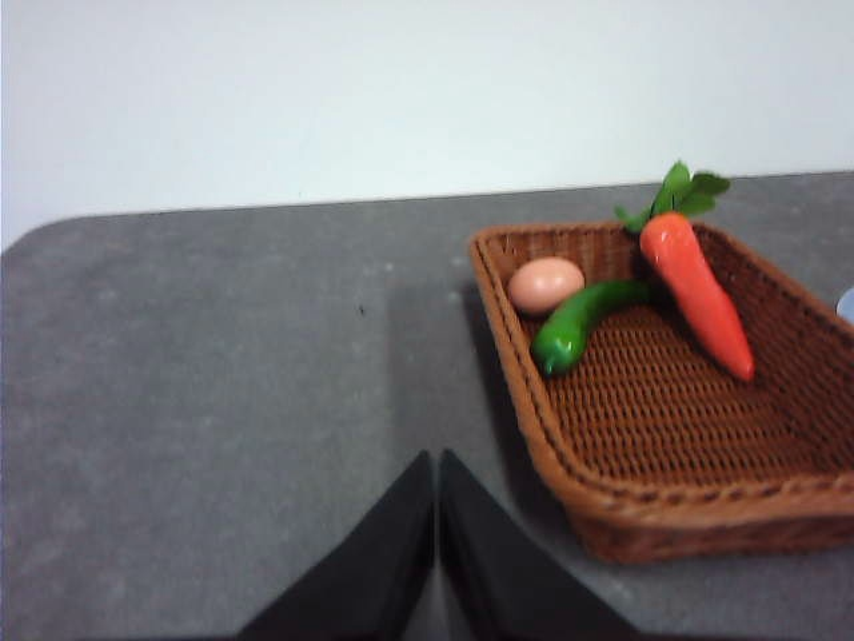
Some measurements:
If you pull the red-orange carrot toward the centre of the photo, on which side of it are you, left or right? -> left
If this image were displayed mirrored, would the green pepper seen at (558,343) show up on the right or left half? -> left
